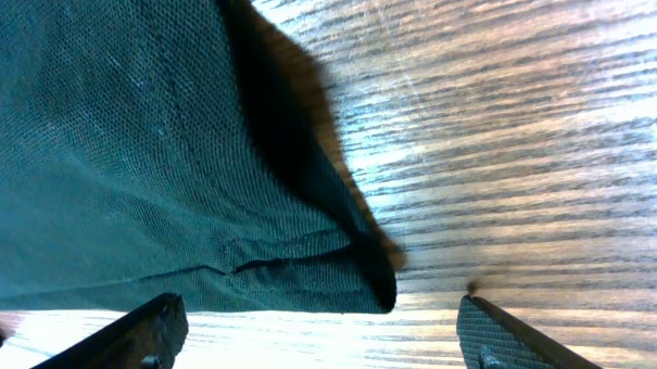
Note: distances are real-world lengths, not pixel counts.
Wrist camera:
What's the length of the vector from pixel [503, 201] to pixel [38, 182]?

5.0 inches.

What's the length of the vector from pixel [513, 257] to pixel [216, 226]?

2.9 inches.

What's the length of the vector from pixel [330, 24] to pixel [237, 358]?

6.6 inches.

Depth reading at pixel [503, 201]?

3.0 inches.

